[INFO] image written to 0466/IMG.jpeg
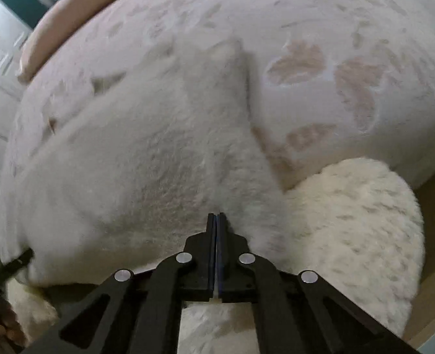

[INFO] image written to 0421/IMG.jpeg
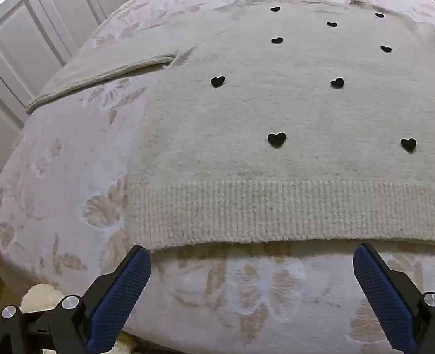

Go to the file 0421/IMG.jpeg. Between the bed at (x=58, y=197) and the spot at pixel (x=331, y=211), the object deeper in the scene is the bed at (x=58, y=197).
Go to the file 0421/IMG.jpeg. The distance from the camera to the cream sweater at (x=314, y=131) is 27 centimeters.
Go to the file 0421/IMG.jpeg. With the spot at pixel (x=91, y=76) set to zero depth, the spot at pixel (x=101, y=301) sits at -36 centimeters.
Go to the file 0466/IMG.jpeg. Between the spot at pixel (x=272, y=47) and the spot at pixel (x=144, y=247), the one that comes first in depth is the spot at pixel (x=144, y=247).
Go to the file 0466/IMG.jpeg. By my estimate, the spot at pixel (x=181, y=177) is 13 centimeters from the camera.
